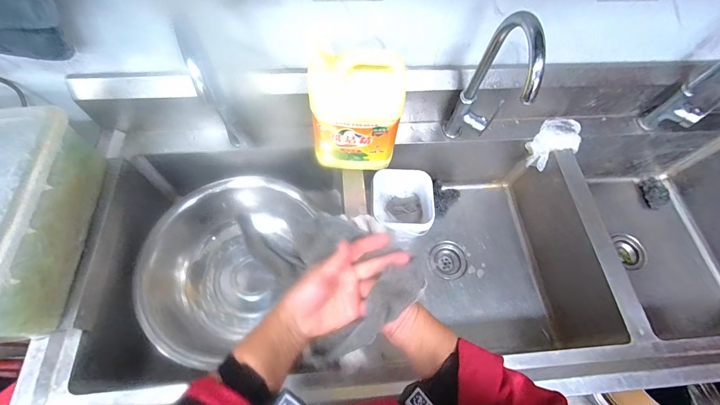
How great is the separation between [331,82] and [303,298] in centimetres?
40.6

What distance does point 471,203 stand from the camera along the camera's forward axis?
1076 mm

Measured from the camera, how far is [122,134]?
2.707 feet

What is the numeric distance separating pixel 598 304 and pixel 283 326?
756 mm

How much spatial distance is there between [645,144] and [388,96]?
0.909m

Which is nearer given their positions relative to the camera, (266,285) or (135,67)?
(135,67)

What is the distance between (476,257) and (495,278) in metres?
0.079

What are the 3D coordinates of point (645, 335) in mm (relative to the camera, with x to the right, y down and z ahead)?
(596, 277, 675)

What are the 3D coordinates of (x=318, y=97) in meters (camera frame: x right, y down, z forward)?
(-0.079, -0.202, 0.623)

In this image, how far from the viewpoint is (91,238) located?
679 mm

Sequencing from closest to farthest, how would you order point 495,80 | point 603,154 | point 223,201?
point 495,80 < point 223,201 < point 603,154

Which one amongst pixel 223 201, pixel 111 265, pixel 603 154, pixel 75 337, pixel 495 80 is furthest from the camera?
pixel 603 154

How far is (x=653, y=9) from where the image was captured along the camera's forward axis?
27.90 inches

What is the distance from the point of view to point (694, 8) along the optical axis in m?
0.810

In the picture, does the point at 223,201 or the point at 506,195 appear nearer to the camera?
the point at 223,201

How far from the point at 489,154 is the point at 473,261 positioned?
1.095 ft

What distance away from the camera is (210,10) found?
61.0 cm

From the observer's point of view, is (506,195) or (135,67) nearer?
(135,67)

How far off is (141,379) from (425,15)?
970 mm

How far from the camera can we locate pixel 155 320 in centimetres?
74.8

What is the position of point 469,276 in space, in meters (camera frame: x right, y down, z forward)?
(0.331, 0.224, 0.978)

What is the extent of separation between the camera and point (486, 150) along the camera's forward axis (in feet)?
3.235

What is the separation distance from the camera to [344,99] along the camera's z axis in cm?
62.5
